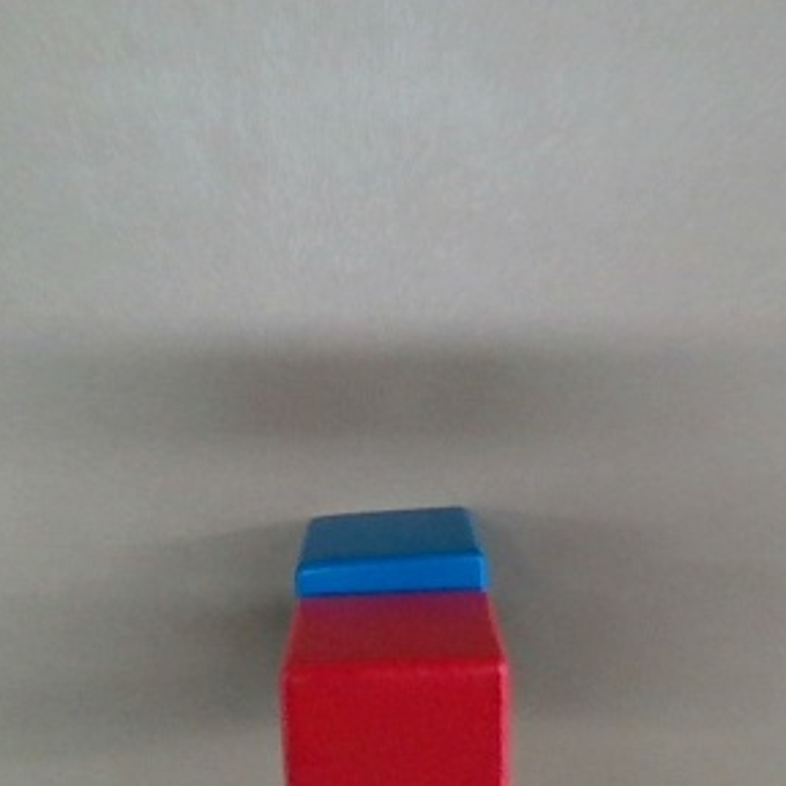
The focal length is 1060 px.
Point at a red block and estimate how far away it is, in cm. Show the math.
Location: (394, 727)
Edges: (286, 733), (510, 723)
Apparent size = sqrt((510 - 286)**2 + (733 - 723)**2) = 224 px
True size ~ 4.9 cm
Distance = focal length * true size / apparent size = 1060 * 4.9 / 224 = 23.2 cm
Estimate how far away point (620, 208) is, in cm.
30.8
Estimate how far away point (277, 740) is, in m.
0.329
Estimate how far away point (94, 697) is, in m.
0.322
